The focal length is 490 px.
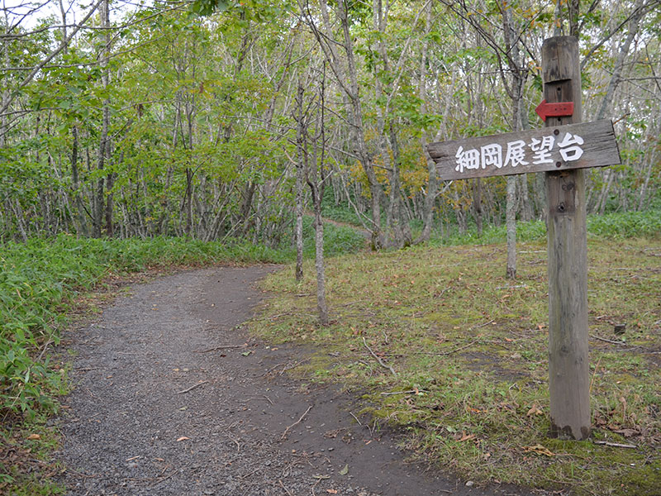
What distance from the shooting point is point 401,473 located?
3123 millimetres

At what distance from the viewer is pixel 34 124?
15.7 m

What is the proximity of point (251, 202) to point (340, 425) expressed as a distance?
1420 cm

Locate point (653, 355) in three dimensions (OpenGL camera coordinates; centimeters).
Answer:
(289, -96, -437)

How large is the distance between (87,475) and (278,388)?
181 cm

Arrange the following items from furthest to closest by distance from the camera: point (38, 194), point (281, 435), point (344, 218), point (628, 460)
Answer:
point (344, 218) → point (38, 194) → point (281, 435) → point (628, 460)

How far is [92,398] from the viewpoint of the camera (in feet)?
14.8

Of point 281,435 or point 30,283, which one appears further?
point 30,283

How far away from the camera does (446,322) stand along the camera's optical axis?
5.85m

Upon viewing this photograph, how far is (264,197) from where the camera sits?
55.0ft

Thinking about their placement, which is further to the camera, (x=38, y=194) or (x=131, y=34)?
(x=38, y=194)

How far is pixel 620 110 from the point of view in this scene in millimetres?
22484

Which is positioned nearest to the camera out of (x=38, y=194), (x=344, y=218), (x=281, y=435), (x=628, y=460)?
(x=628, y=460)

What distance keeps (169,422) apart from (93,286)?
216 inches

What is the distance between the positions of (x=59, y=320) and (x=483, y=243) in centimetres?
1059

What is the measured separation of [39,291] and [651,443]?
6750mm

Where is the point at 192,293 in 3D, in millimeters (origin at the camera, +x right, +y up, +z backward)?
(-2614, -866, -9219)

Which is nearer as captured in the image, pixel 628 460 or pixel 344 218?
pixel 628 460

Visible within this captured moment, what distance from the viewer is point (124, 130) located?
42.4 ft

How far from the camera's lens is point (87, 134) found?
14.6 meters

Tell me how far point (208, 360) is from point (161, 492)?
8.26 ft

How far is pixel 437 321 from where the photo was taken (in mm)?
5902

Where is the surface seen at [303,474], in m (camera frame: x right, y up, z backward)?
(-0.18, -1.54, -3.32)
